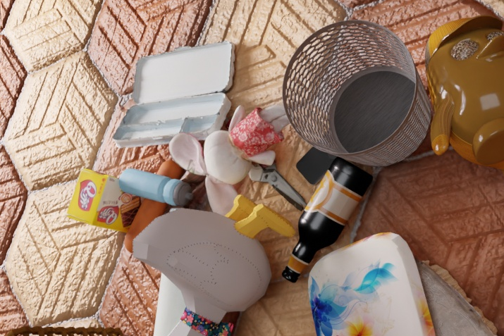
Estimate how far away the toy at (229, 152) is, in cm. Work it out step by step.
Edge pixels: (169, 143), (304, 205)
Physical span ≈ 21.8 cm
Apparent span = √((304 − 169)² + (205 − 143)²) = 149 px
Focal length ≈ 650 px
Distance = focal length × physical span ÷ apparent span = 650 × 21.8 ÷ 149 = 95.1 cm
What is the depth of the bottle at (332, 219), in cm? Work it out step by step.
Edge pixels: (356, 165), (287, 280)
Physical span ≈ 18.4 cm
Apparent span = √((356 − 287)² + (280 − 165)²) = 134 px
Distance = focal length × physical span ÷ apparent span = 650 × 18.4 ÷ 134 = 89.3 cm
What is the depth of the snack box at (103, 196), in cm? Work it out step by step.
Edge pixels: (74, 189), (137, 209)
Physical span ≈ 10.8 cm
Apparent span = √((137 − 74)² + (209 − 189)²) = 66 px
Distance = focal length × physical span ÷ apparent span = 650 × 10.8 ÷ 66 = 106.4 cm
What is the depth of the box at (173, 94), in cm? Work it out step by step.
Edge pixels: (117, 146), (234, 45)
Physical span ≈ 25.5 cm
Apparent span = √((234 − 117)² + (146 − 45)²) = 155 px
Distance = focal length × physical span ÷ apparent span = 650 × 25.5 ÷ 155 = 106.9 cm
